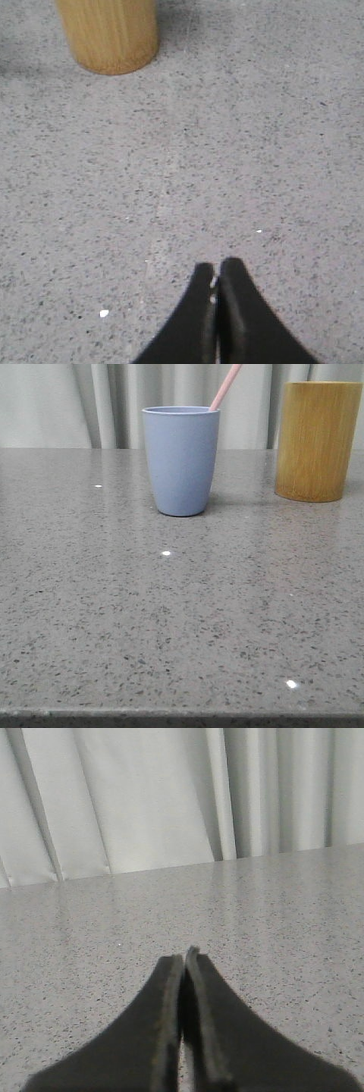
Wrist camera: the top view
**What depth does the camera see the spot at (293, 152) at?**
approximately 35.1 centimetres

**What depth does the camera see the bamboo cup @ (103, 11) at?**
approximately 34.3 centimetres

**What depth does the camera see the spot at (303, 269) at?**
approximately 29.8 centimetres

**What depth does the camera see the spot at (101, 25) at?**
approximately 35.3 centimetres

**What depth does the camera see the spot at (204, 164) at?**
approximately 34.8 centimetres

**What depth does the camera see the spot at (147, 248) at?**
approximately 31.1 centimetres

